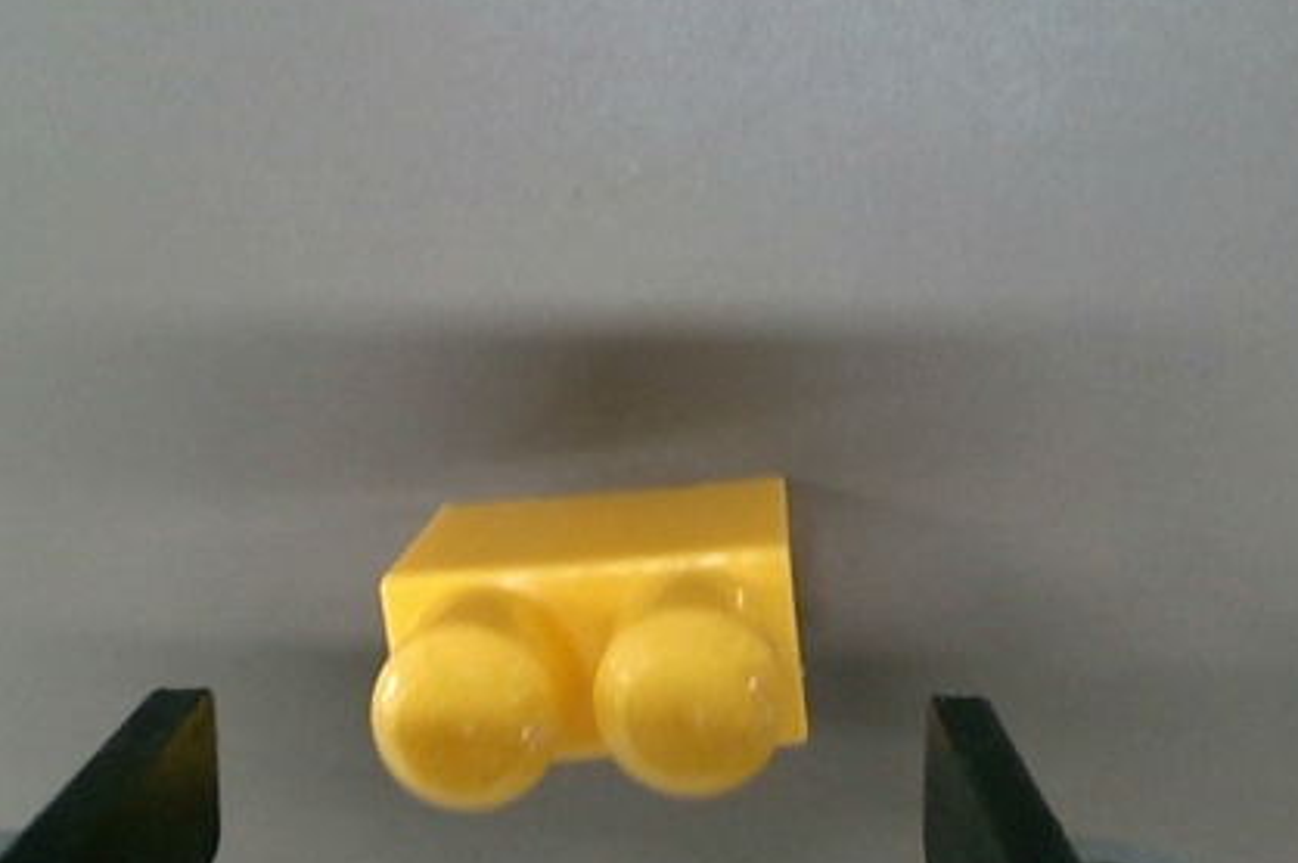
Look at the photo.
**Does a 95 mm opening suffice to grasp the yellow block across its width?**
yes

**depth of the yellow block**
about 176 mm

